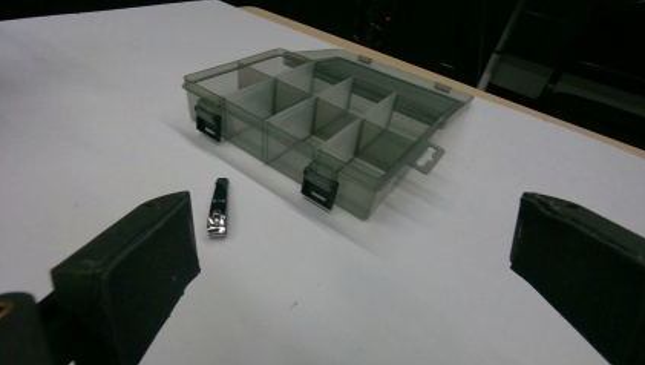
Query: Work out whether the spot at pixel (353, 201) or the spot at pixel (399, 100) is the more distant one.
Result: The spot at pixel (399, 100).
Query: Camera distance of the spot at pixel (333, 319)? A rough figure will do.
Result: 18 cm.
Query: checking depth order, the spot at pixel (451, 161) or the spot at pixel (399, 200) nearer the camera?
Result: The spot at pixel (399, 200).
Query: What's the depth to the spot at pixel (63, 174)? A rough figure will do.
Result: 24 cm.
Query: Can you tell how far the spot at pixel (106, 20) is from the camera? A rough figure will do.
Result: 47 cm.
